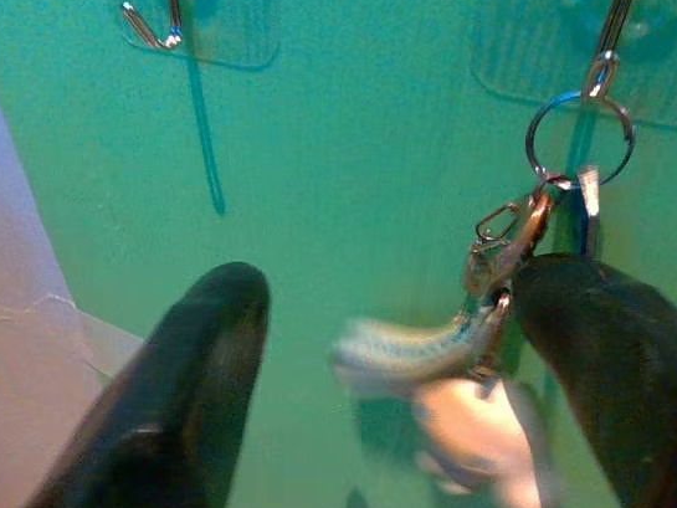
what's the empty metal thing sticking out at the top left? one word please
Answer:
hook
How far from the camera would you say the spot at pixel (231, 434) is?
Answer:
7.9 cm
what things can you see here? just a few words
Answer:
two hooks, keyring with charms, green board, black gripper fingers
Under 30 cm from the camera, the point located at (461, 399)? (yes/no)
Answer:
yes
Let me know the depth of the spot at pixel (301, 152).
Answer:
13.4 cm
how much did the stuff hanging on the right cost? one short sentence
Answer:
i can't tell the price from a photo.
distance from camera to the spot at pixel (575, 376)?
Answer:
8.2 cm
